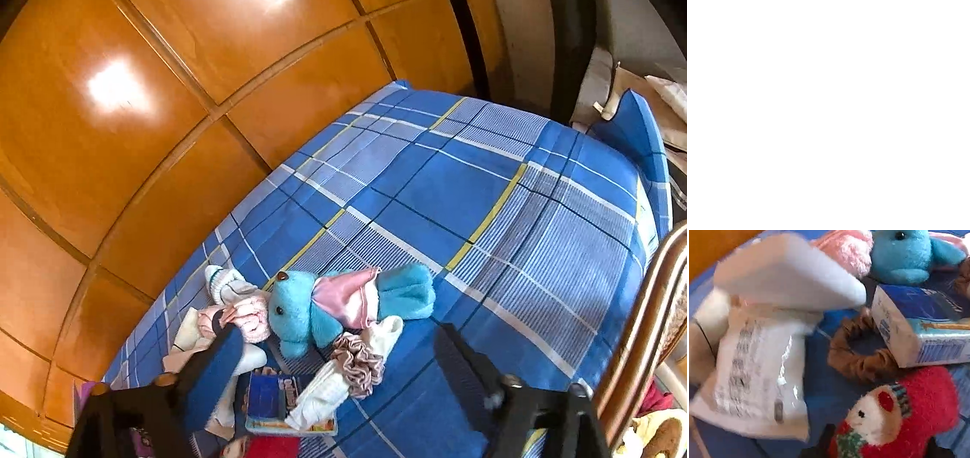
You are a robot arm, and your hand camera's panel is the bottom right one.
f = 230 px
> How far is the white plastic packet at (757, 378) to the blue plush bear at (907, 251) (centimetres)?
approx 14.0 centimeters
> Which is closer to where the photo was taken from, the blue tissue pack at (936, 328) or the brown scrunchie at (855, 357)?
The blue tissue pack is the nearer one.
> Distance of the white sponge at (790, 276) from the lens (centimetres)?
The white sponge at (790, 276) sits about 10.6 centimeters away.
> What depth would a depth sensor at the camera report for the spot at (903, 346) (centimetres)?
Around 10.4 centimeters.
